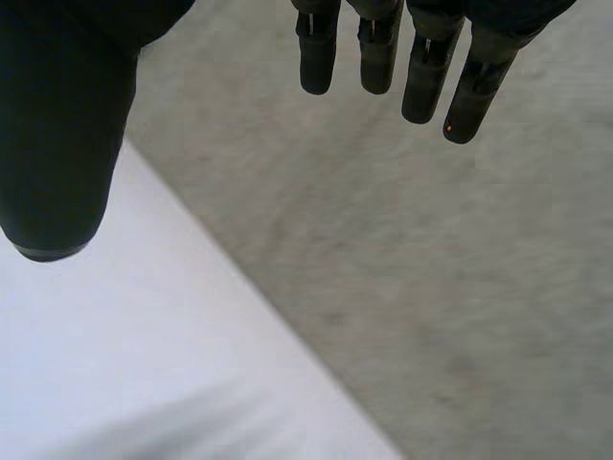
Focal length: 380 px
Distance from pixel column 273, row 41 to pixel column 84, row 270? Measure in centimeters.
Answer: about 61.9 centimeters
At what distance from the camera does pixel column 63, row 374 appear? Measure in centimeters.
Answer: about 25.3 centimeters
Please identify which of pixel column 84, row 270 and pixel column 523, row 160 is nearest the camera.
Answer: pixel column 84, row 270
